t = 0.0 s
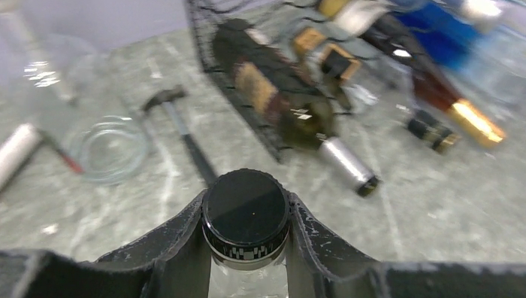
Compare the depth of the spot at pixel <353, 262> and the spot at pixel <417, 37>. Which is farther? spot at pixel <417, 37>
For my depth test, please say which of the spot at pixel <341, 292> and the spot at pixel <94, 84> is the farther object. spot at pixel <94, 84>
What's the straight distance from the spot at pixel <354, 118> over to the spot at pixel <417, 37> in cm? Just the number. 17
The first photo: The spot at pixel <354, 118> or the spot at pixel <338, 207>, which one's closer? spot at pixel <338, 207>
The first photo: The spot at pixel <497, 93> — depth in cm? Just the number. 45
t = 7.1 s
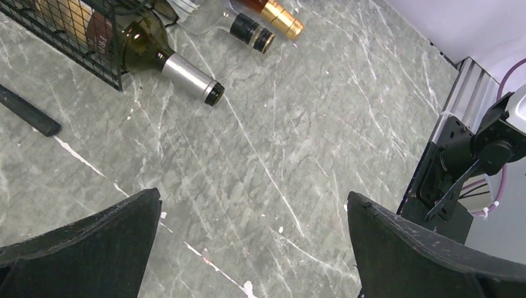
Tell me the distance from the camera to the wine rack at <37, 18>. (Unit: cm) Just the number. 38
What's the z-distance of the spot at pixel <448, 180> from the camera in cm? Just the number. 52
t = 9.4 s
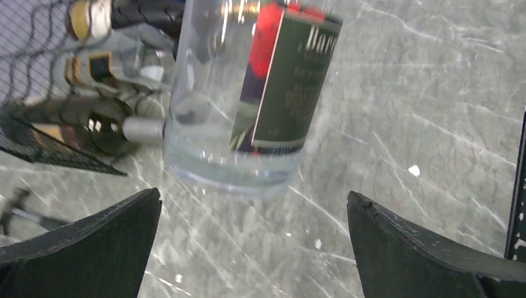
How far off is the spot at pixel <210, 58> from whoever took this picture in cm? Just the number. 16
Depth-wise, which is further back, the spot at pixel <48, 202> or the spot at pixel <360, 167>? spot at pixel <48, 202>
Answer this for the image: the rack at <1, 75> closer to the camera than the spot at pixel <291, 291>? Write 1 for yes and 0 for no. 0
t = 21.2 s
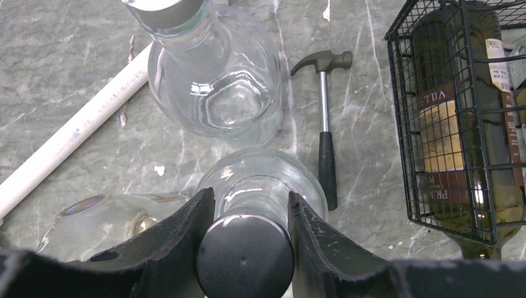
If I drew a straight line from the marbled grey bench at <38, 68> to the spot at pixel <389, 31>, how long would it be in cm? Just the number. 39
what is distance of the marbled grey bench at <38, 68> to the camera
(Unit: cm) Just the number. 38
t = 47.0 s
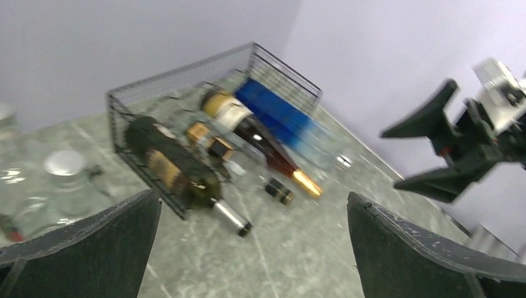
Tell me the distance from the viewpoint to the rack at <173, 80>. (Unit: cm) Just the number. 78
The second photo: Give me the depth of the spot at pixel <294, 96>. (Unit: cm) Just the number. 48
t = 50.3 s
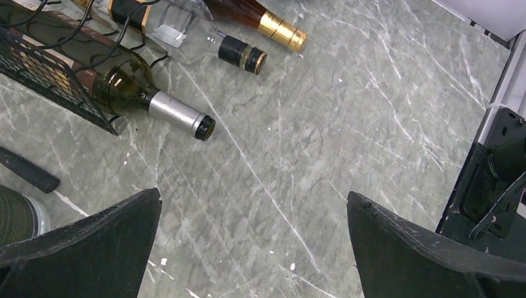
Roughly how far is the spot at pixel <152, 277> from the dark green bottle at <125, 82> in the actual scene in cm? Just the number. 21
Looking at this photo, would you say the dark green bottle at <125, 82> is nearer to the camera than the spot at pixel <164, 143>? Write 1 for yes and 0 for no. 1
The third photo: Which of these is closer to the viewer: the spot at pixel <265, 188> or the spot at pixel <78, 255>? spot at pixel <78, 255>
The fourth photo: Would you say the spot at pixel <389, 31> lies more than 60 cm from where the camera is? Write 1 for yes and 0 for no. 0
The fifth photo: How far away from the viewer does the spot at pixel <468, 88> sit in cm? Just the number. 69
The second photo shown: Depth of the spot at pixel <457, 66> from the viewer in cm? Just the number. 71
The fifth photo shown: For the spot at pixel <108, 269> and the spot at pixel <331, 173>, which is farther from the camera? spot at pixel <331, 173>
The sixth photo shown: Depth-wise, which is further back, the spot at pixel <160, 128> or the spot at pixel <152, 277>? spot at pixel <160, 128>
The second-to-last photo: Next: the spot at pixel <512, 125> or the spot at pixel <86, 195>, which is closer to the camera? spot at pixel <86, 195>
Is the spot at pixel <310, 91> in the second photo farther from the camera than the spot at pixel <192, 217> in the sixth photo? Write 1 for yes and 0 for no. 1
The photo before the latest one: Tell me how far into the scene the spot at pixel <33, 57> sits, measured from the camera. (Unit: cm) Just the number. 53
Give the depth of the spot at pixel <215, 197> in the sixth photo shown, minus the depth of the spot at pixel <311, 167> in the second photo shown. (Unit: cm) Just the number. -7
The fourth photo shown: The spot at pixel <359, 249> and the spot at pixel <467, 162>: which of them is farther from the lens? spot at pixel <467, 162>
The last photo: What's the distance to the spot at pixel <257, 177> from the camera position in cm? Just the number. 40
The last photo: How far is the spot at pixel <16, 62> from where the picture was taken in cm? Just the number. 35
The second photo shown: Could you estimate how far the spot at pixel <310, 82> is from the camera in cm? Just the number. 51
